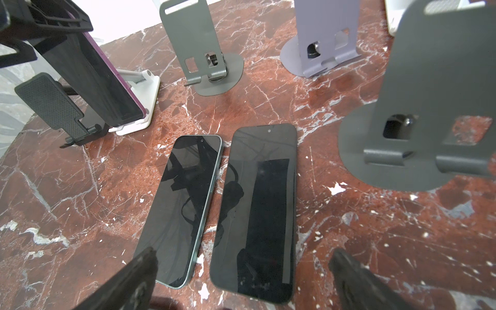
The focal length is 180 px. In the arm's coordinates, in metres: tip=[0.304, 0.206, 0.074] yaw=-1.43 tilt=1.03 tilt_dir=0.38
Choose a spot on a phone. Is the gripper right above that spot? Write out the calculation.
Phone: pixel (252, 263)
Where the gripper would land: (265, 258)
Error right in the picture ~ -0.011 m
Error up in the picture ~ -0.004 m
Picture right, in the arm's axes = (cos(yaw), sin(yaw)) = (cos(-1.43), sin(-1.43)) = (0.140, -0.990)
Picture up, in the arm's axes = (-sin(yaw), cos(yaw)) = (0.990, 0.140)
Move = error right * picture right + error up * picture up = -0.011 * (0.140, -0.990) + (-0.004) * (0.990, 0.140) = (-0.005, 0.010) m
Goal = tip + move = (0.304, 0.206) + (-0.005, 0.010) = (0.299, 0.216) m
Length of the move = sqrt((-0.005)**2 + 0.010**2) = 0.011 m
Lined up (within 0.02 m)? 0.011 < 0.02, so yes
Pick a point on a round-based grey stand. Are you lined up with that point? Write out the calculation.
Round-based grey stand: pixel (205, 88)
Where the gripper would land: (265, 258)
Error right in the picture ~ -0.077 m
Error up in the picture ~ 0.215 m
Picture right, in the arm's axes = (cos(yaw), sin(yaw)) = (cos(-1.43), sin(-1.43)) = (0.140, -0.990)
Picture up, in the arm's axes = (-sin(yaw), cos(yaw)) = (0.990, 0.140)
Move = error right * picture right + error up * picture up = -0.077 * (0.140, -0.990) + 0.215 * (0.990, 0.140) = (0.202, 0.106) m
Goal = tip + move = (0.304, 0.206) + (0.202, 0.106) = (0.506, 0.312) m
Length of the move = sqrt(0.202**2 + 0.106**2) = 0.228 m
Lined up (within 0.02 m)? 0.228 >= 0.02, so no
